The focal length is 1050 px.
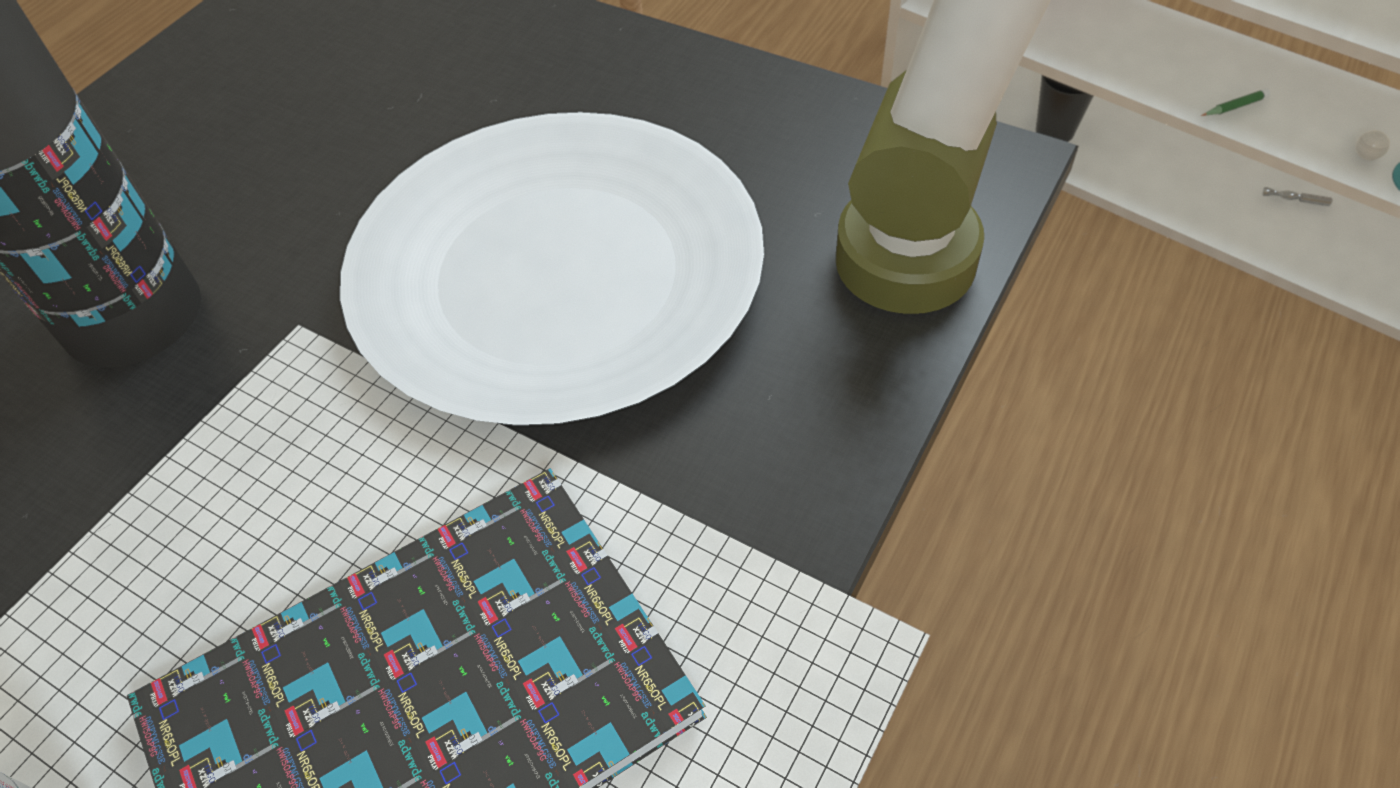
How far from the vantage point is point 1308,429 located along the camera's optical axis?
1.305 m

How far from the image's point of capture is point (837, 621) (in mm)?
529

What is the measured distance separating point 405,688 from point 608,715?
99mm

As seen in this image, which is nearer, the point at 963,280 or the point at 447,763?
the point at 447,763

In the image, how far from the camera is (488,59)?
0.817 metres

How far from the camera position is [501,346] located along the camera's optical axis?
2.104 ft

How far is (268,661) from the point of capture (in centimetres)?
51.2

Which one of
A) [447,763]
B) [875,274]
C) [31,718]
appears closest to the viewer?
[447,763]

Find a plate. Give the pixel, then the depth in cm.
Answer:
(551,268), 67.8 cm

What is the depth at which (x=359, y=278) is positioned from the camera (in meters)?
0.658

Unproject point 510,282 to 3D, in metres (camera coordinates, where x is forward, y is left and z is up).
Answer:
(0.672, 0.122, 0.072)

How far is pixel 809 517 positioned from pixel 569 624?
0.465 feet

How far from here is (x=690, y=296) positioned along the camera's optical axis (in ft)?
2.142

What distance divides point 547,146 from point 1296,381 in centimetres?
108.2

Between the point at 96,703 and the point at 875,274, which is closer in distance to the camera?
the point at 96,703

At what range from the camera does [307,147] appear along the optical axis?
764mm

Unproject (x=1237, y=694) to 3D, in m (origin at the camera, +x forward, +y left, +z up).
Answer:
(1.115, -0.573, -0.320)

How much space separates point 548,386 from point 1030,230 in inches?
13.00
